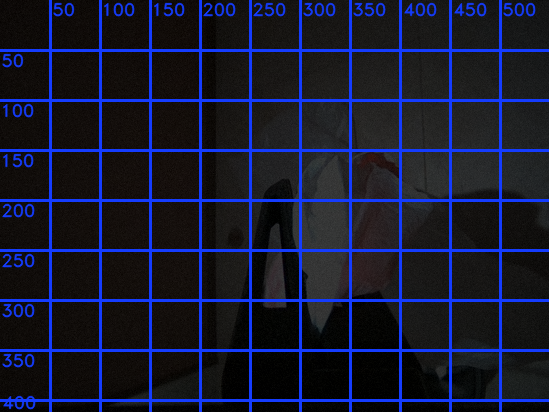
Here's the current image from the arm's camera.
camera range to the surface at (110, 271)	0.84 meters
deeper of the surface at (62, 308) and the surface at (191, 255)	the surface at (191, 255)
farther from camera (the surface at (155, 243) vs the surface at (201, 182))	the surface at (201, 182)
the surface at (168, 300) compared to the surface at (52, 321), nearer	the surface at (52, 321)
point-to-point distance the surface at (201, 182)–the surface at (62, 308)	0.50 meters
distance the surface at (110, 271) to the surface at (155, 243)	0.14 meters
